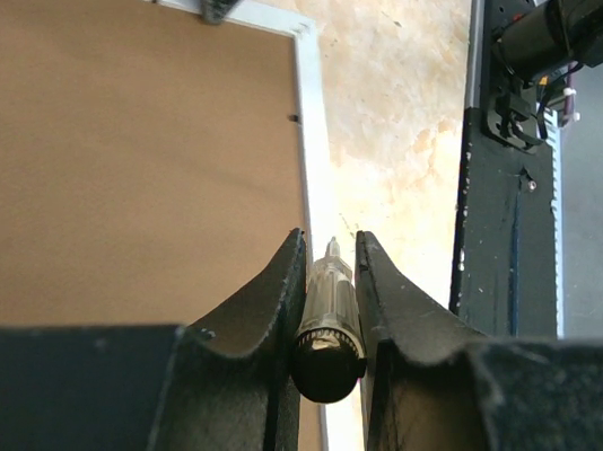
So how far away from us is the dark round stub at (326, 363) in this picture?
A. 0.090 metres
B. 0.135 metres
A
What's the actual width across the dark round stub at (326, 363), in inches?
0.5 inches
